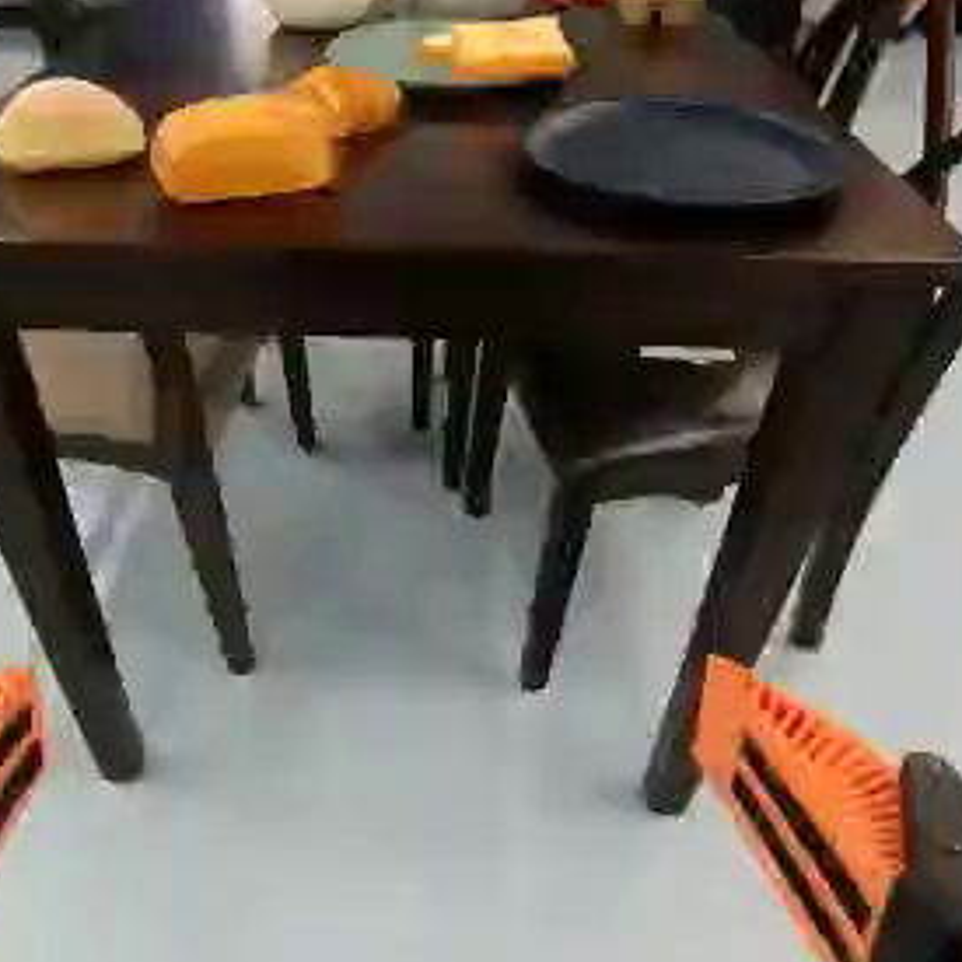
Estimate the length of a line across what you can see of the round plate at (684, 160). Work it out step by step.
Physical size ~ 24.4 cm
Endpoints: (526, 160), (841, 160)
Apparent size = 841 - 526 = 315 px
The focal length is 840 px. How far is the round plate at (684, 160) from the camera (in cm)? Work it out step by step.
Distance from the camera = focal length * physical size / apparent size = 840 * 24.4 / 315 = 65.1 cm
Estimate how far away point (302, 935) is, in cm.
89.3
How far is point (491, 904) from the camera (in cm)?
92.2
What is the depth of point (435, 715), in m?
1.093
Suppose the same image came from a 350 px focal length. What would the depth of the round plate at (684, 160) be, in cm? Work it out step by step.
Distance from the camera = focal length * physical size / apparent size = 350 * 24.4 / 315 = 27.1 cm
